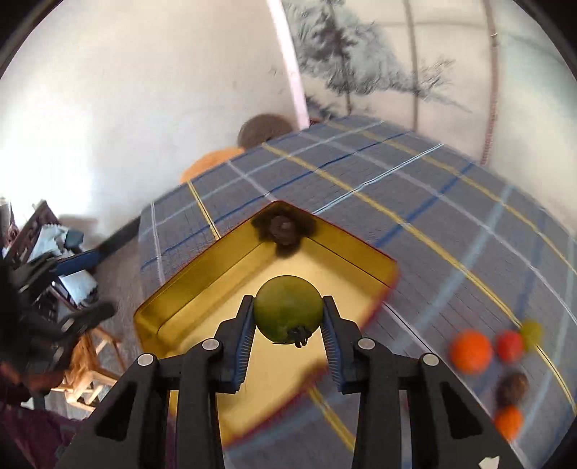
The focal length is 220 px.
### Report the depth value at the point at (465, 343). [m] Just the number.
0.131

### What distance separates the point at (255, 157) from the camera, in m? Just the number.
0.505

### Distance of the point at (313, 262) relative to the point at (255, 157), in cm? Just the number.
35.4

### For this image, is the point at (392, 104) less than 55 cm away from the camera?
no

